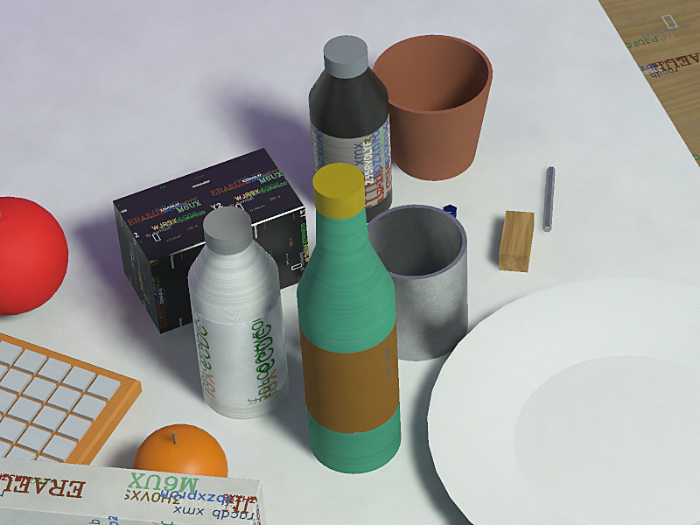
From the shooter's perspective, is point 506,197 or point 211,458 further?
point 506,197

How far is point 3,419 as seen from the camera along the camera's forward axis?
5.021ft

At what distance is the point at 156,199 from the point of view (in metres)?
1.59

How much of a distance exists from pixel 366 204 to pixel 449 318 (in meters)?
0.14

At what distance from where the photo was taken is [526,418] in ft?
5.01

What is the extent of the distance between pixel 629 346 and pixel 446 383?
131 mm

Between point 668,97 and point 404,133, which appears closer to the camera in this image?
point 404,133

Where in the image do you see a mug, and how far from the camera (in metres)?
(426,297), 1.530 metres

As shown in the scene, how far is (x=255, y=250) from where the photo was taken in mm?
1468

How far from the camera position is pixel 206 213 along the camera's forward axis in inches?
62.25

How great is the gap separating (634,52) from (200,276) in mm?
1744

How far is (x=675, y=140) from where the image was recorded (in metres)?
1.72

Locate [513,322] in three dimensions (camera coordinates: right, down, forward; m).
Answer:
(0.109, 0.040, 1.568)

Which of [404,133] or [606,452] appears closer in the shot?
[606,452]

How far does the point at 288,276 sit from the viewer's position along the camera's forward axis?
1.62m

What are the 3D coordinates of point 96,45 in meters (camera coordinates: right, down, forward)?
(-0.196, -0.168, 1.820)

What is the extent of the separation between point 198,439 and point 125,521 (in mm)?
107

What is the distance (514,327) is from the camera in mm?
1566
